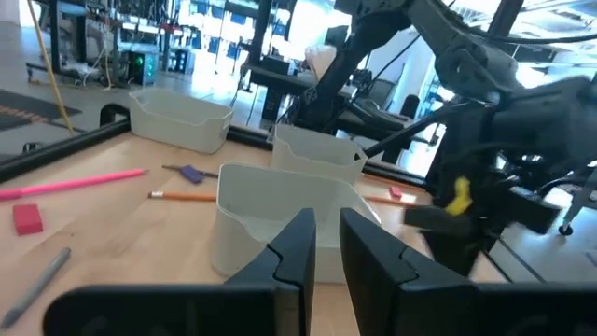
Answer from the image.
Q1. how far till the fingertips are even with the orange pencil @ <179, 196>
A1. I'd say 12.3 inches.

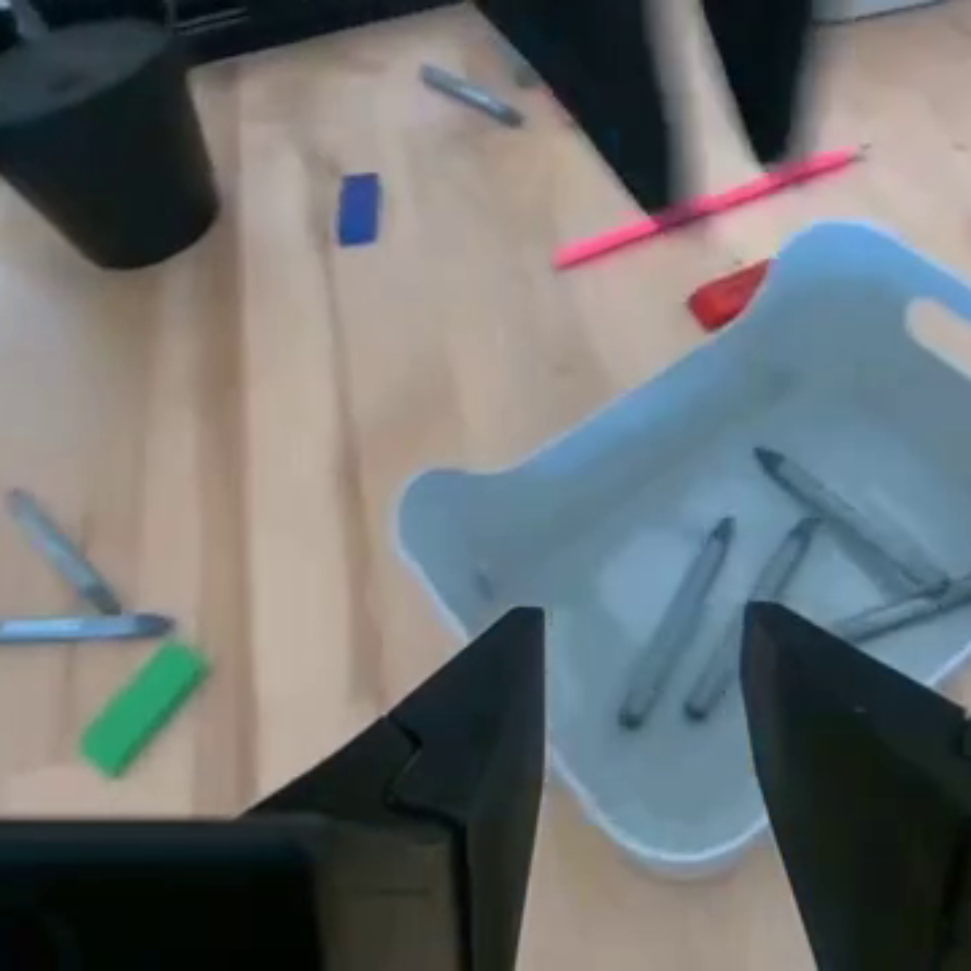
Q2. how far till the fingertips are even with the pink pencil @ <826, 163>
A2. I'd say 14.6 inches.

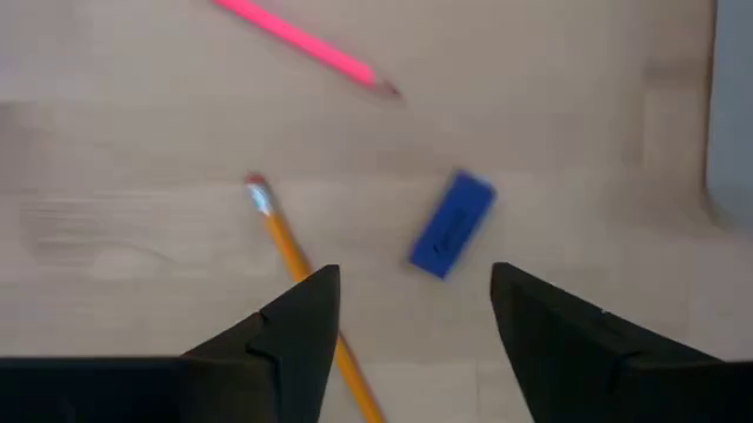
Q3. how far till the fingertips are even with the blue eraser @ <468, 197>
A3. I'd say 2.9 inches.

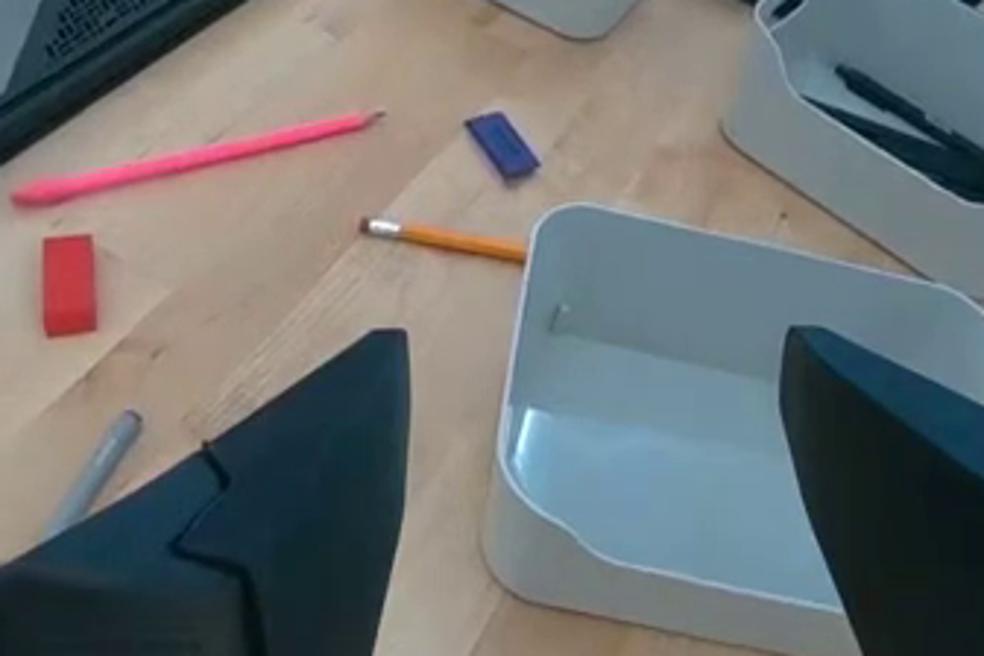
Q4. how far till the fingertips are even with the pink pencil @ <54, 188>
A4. I'd say 12.5 inches.

